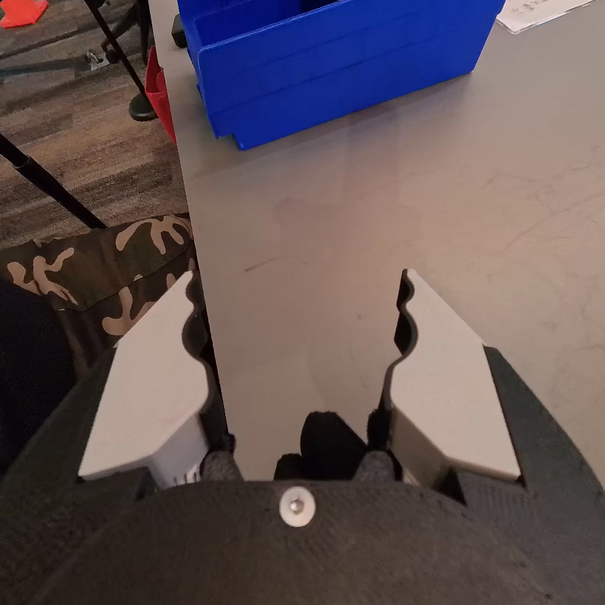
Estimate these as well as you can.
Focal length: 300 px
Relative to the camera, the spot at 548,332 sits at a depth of 205 millimeters.
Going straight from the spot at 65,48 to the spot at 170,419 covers 3114 millimeters.
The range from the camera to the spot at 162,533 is 47 millimeters.
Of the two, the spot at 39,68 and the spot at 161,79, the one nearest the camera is the spot at 161,79.
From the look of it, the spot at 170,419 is 67 millimeters from the camera.
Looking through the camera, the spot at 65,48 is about 2052 millimeters away.
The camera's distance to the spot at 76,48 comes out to 2029 millimeters.
